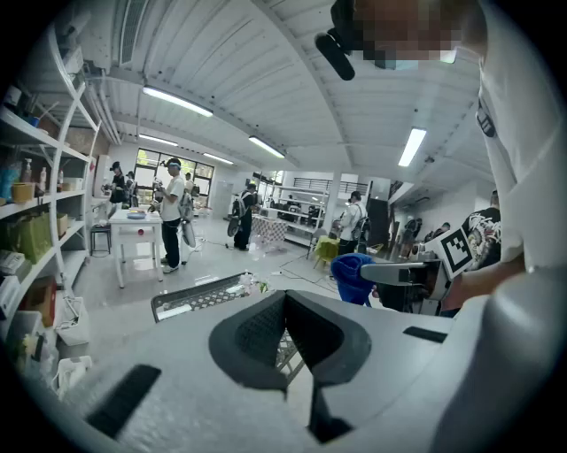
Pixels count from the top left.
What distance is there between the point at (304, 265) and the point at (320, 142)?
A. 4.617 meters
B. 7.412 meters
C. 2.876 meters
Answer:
C. 2.876 meters
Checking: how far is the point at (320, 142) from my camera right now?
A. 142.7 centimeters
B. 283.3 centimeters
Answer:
B. 283.3 centimeters
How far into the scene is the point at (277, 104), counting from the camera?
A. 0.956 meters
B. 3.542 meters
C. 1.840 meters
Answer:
C. 1.840 meters
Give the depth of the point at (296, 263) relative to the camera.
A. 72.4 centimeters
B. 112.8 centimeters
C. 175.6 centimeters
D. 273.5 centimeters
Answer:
D. 273.5 centimeters
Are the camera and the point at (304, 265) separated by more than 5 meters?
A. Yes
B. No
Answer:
B. No
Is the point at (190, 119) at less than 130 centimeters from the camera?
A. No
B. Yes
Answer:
A. No
